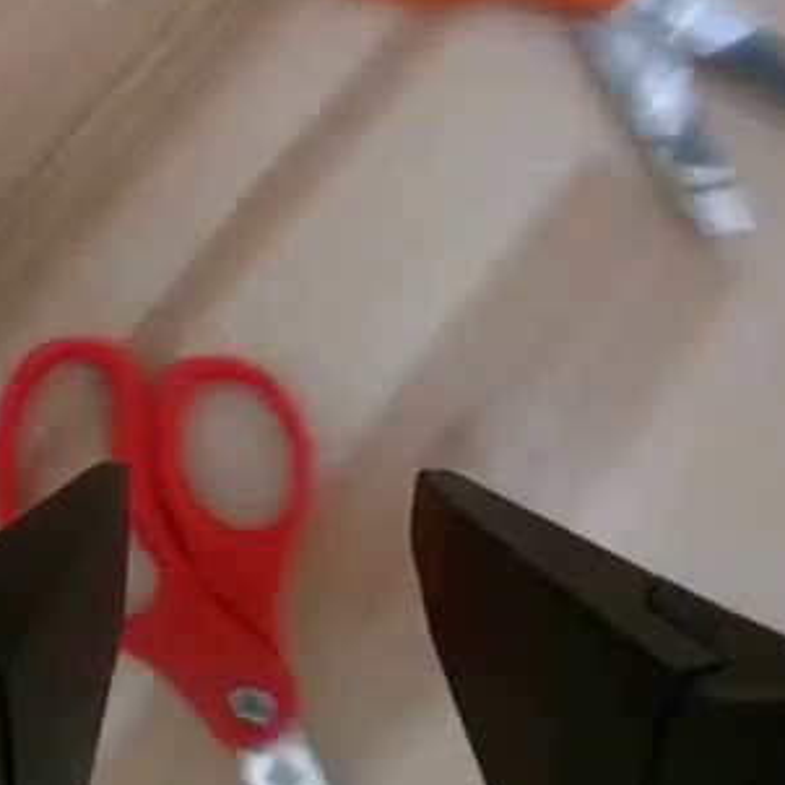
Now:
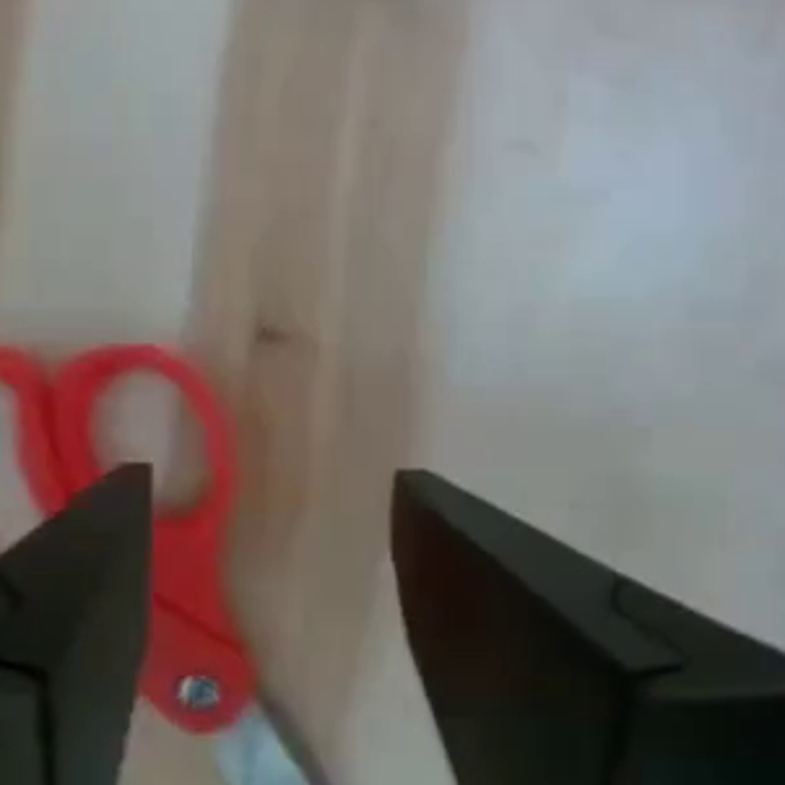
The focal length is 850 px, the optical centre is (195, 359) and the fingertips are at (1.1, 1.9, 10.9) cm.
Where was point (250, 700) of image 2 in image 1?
[293, 717]
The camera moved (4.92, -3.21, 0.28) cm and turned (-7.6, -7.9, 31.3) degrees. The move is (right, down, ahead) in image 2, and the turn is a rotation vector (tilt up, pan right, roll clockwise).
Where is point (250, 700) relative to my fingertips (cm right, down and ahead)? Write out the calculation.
In image 1: (293, 717)
Lens distortion: small
With the camera's turn undone = (293, 717) rotated by (7.6, 7.9, -31.3) degrees = (547, 475)
Disparity in x = 547 − 250 = 297 px
Pixels from centre = 547 − 195 = 352 px
Depth = (focal length × move right − pixels from centre × move ahead) / disparity = (850 × 4.92 − 352 × 0.28) / 297 = (4182 − 98.56) / 297 = 4083.44 / 297 = 13.7 cm
Right of the camera = (x − centre x) × depth / focal length = (250 − 195) × 13.7 / 850 = 0.9 cm
Down from the camera = (y − centre y) × depth / focal length = (700 − 359) × 13.7 / 850 = 5.5 cm
Offset = (right, down, depth) − fingertips = (0.9, 5.5, 13.7) − (1.1, 1.9, 10.9) = (-0.2, 3.6, 2.8) cm
Between the fingers? no
